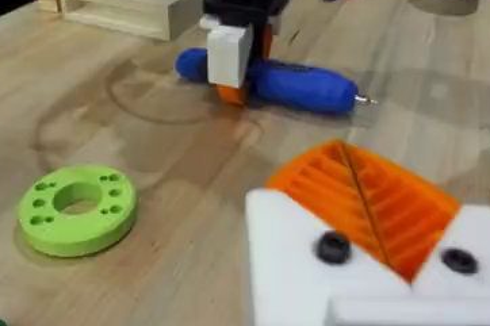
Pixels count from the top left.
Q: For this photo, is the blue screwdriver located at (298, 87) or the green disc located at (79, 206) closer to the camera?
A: the green disc
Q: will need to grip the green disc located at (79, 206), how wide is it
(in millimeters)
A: 88 millimeters
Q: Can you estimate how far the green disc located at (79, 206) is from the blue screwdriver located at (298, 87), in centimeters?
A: 24.7 centimeters
